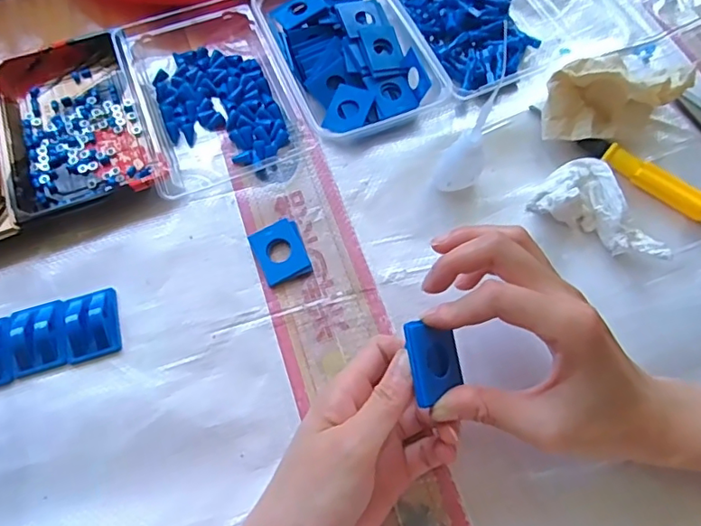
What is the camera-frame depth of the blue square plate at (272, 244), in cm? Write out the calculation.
Edges: (269, 225), (291, 280)
Actual size parallel to the image plane ≈ 4.2 cm
Size in the image = √((291 - 269)² + (280 - 225)²) = 59 px
Focal length ≈ 530 px
Distance = focal length × actual size / size in the image = 530 × 4.2 / 59 = 37.7 cm
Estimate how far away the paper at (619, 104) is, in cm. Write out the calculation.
Edges: (546, 85), (694, 83)
Actual size parallel to the image plane ≈ 11.2 cm
Size in the image = √((694 - 546)² + (85 - 83)²) = 148 px
Distance = focal length × actual size / size in the image = 530 × 11.2 / 148 = 40.1 cm
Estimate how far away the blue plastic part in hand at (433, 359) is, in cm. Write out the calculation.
Edges: (413, 320), (430, 408)
Actual size parallel to the image plane ≈ 4.9 cm
Size in the image = √((430 - 413)² + (408 - 320)²) = 90 px
Distance = focal length × actual size / size in the image = 530 × 4.9 / 90 = 28.9 cm
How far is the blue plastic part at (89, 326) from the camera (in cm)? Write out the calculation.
Edges: (92, 292), (92, 359)
Actual size parallel to the image plane ≈ 4.4 cm
Size in the image = 359 - 292 = 67 px
Distance = focal length × actual size / size in the image = 530 × 4.4 / 67 = 34.8 cm
